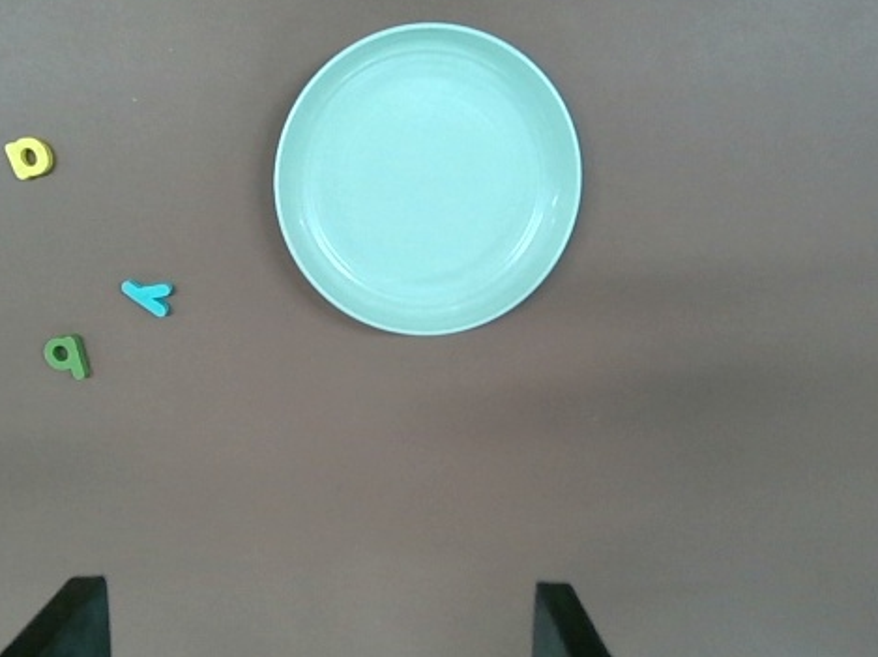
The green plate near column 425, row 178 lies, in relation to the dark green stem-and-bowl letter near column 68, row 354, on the right side of it in the image.
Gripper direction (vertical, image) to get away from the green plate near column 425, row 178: down.
